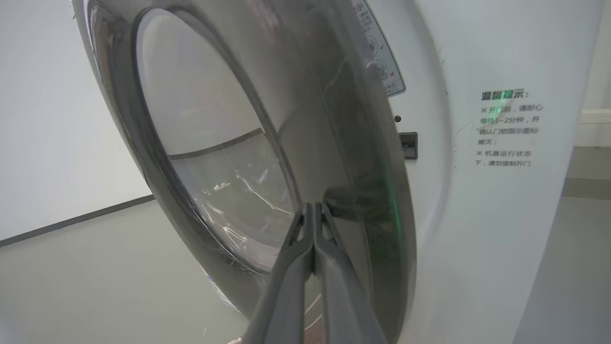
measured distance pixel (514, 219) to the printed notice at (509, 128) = 7.3 centimetres
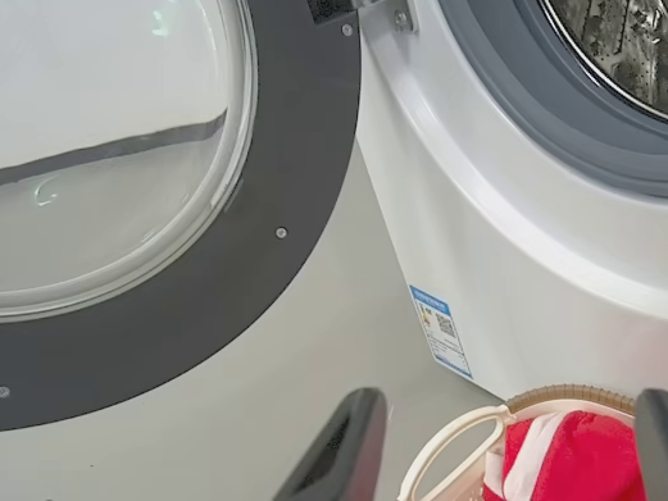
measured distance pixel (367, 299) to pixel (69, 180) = 59.0 centimetres
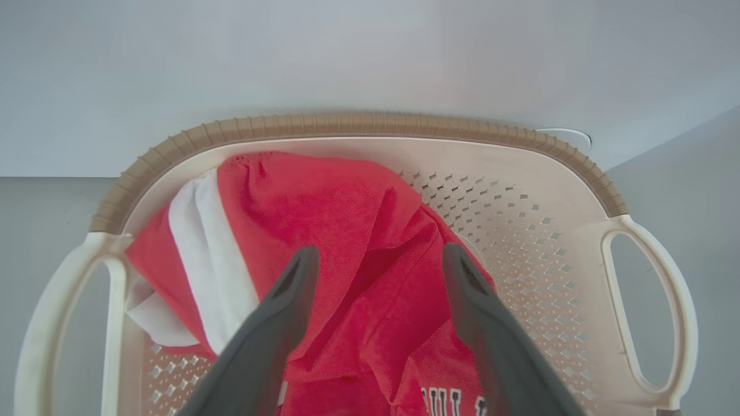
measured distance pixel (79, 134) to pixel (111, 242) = 10.2 centimetres
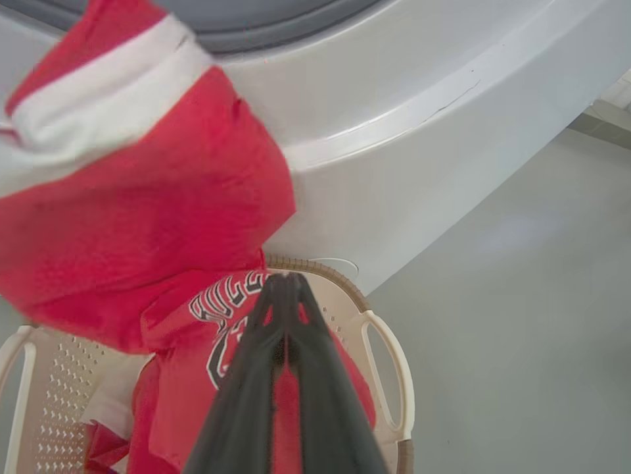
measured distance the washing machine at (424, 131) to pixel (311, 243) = 14.8 centimetres
